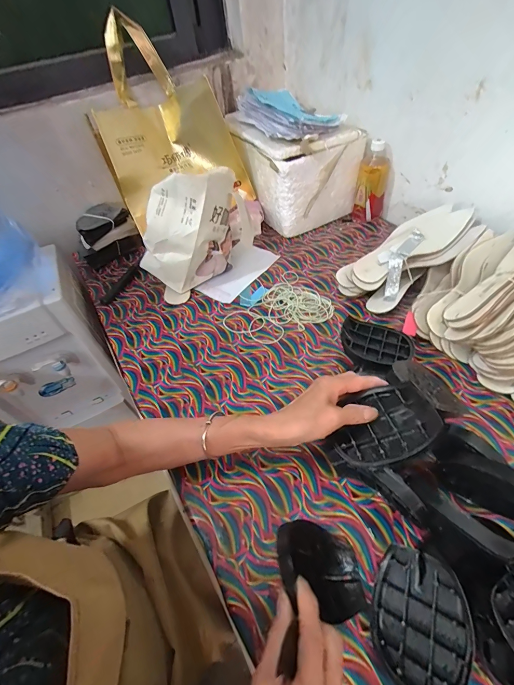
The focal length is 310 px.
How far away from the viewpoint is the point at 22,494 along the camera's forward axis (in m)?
0.274

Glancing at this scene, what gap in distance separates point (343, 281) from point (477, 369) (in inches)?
11.50

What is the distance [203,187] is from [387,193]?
1.630 feet

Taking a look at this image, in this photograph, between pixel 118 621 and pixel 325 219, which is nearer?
pixel 118 621

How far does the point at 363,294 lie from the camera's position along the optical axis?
0.639 metres

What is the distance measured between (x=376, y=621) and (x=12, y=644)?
325 mm

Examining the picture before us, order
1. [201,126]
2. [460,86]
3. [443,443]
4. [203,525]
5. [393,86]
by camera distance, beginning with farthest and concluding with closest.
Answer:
1. [201,126]
2. [393,86]
3. [460,86]
4. [203,525]
5. [443,443]

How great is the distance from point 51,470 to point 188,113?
0.864 meters

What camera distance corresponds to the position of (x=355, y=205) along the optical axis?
83.6cm

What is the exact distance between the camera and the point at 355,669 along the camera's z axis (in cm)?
30.8

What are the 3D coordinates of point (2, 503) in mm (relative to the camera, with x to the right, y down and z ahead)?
(-219, 138, 263)

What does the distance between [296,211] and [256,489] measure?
2.146 ft

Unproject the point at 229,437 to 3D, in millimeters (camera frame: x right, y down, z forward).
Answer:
(-33, 114, 365)

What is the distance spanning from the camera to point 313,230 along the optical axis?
84.5 centimetres

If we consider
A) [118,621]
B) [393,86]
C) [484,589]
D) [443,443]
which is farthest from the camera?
[393,86]

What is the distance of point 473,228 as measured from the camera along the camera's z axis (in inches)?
24.41

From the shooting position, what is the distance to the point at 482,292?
492 millimetres

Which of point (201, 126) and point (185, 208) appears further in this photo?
point (201, 126)

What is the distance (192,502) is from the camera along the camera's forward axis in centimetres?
42.2

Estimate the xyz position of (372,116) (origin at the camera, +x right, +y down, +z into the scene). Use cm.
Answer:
(28.4, -55.5, 75.1)

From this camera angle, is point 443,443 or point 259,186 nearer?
point 443,443

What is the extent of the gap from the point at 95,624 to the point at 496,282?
0.643 metres

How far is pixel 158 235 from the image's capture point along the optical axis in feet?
2.026
